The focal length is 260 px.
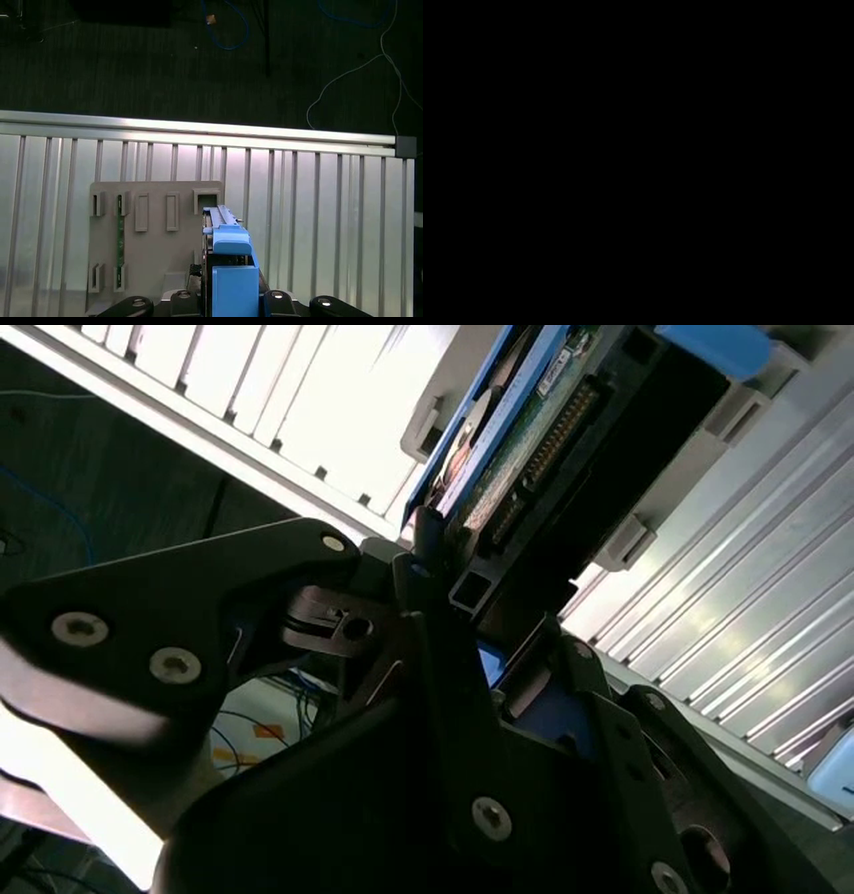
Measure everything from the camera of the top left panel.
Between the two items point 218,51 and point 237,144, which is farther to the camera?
point 218,51

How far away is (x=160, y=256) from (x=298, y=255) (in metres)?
0.225

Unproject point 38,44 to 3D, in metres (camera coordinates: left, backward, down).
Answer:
(0.803, -1.199, -0.545)

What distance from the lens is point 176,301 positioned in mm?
105

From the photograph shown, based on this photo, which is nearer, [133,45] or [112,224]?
[112,224]

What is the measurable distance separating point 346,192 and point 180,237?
0.938ft

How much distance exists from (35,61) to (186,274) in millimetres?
1277

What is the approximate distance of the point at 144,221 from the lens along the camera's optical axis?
1.299 ft

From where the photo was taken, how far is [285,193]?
0.433 m

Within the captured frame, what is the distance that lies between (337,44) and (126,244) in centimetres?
142.3

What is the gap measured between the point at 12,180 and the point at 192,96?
933 millimetres

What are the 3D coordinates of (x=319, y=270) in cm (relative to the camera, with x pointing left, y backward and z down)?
(-17.9, -43.0, 18.0)

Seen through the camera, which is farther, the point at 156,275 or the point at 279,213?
the point at 279,213

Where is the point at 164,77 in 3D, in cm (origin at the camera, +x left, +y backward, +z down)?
(22.5, -123.6, -40.0)

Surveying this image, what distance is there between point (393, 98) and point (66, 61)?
163.1 centimetres

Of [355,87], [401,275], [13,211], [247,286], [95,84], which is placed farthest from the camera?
[355,87]

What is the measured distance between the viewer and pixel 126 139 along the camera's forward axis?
41.5 cm

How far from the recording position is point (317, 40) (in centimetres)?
132.7

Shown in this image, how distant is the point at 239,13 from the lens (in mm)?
1292

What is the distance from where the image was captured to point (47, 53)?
1200mm

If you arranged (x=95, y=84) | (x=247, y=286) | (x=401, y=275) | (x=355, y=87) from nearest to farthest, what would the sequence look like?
(x=247, y=286) < (x=401, y=275) < (x=95, y=84) < (x=355, y=87)

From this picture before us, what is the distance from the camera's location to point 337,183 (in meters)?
0.442

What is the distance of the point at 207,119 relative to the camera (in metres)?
1.240
